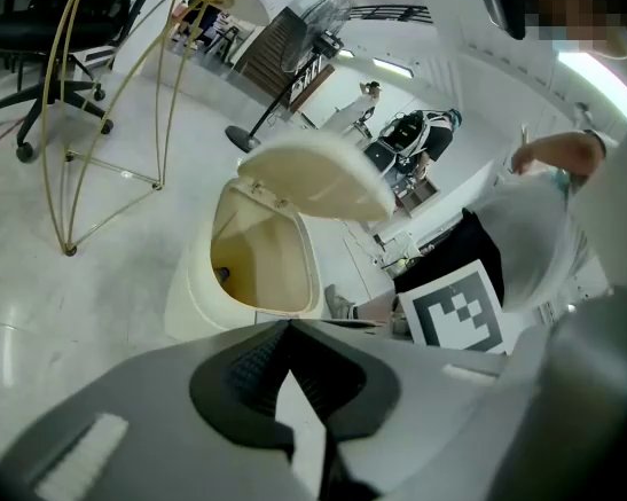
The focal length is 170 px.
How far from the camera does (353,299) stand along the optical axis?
1.242 m

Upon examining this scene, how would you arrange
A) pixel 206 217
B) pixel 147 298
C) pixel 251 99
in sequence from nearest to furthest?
pixel 206 217, pixel 147 298, pixel 251 99

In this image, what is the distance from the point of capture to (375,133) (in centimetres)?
302.4

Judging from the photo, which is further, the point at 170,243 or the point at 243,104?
the point at 243,104

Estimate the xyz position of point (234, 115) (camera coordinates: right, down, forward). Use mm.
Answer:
(-743, -1329, 1289)

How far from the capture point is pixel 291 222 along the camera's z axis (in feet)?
1.203

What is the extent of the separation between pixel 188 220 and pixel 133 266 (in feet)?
0.894

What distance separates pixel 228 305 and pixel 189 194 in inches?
27.42

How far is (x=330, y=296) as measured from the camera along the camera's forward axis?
99.0cm

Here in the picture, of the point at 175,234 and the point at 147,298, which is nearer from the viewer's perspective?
the point at 147,298

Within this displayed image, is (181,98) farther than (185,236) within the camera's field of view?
Yes

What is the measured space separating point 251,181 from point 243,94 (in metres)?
1.665

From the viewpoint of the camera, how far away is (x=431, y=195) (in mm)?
2343

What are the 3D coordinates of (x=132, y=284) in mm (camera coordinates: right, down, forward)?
(-485, 105, 318)

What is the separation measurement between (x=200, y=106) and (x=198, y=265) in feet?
5.676

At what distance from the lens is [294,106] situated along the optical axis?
9.190 ft

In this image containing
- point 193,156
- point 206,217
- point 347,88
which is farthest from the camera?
point 347,88

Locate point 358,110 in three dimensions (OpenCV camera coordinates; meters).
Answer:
(0.887, -2.516, 2.578)

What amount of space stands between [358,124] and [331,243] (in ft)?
9.129

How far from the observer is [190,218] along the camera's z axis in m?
0.565

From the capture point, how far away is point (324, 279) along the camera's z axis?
1098 mm

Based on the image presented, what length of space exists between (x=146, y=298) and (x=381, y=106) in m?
4.577

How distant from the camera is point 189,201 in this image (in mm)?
592
